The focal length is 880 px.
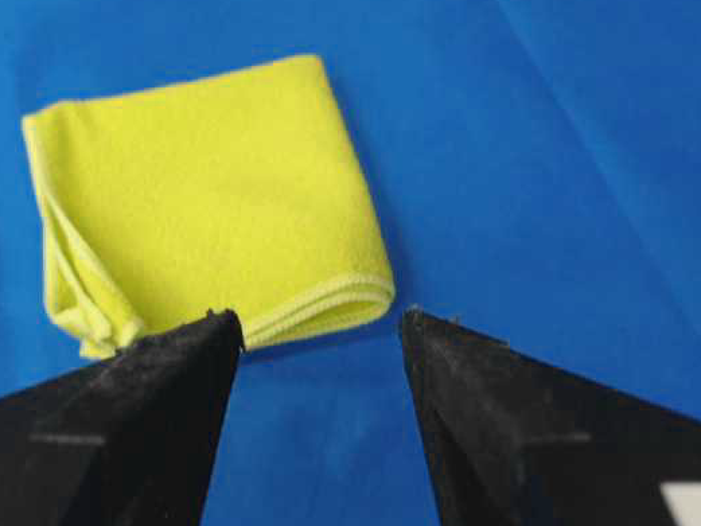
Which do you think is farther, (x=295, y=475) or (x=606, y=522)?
(x=295, y=475)

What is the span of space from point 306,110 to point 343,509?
186 millimetres

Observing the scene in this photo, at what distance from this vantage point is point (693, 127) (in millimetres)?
399

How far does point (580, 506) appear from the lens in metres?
0.077

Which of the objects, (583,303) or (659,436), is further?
(583,303)

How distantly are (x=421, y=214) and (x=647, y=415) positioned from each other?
0.286 meters

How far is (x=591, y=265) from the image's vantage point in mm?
358

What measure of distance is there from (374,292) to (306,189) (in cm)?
6.1

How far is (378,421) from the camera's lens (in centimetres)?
32.7

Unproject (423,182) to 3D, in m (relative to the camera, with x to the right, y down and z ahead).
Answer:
(0.032, -0.036, 0.388)

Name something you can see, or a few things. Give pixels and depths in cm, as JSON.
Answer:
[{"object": "towel", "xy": [203, 194], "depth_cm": 37.6}]

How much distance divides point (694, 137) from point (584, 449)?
0.345 m

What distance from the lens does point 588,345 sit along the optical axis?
33.7 centimetres

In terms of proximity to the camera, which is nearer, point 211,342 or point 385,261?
point 211,342

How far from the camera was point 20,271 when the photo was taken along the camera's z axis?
37.2 centimetres

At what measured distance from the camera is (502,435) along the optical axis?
0.304ft

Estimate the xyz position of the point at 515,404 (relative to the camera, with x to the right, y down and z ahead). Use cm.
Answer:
(1.9, 1.6, 9.8)

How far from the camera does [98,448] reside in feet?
0.279
